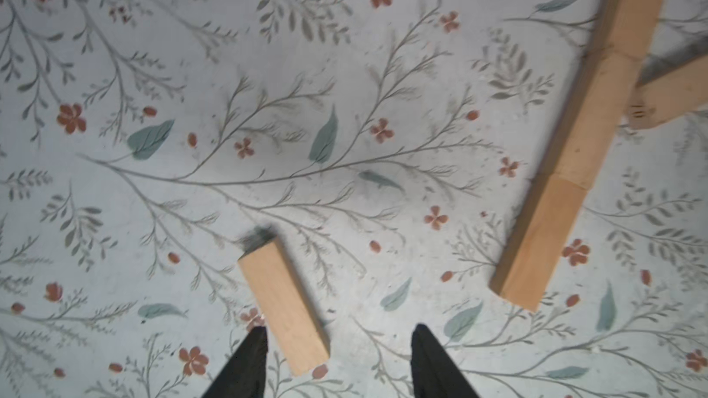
1. Figure out the length of the loose tan block at (284, 305). I need it in mm. No need to be exact. Digits only.
76
2. Using depth, how far is the loose tan block at (284, 305) from the table at (102, 186), in mm? No need to be exact. Digits only.
133
3. Exceeds 70 mm in width: the loose tan block at (284, 305)? Reply YES or NO.
NO
4. Let me know the depth of the loose tan block at (284, 305). I need it in mm. No need to be exact. Digits only.
170
5. How far does the table at (102, 186) lie from the point of view of this shot, in mm? No need to be exact. Digits only.
182
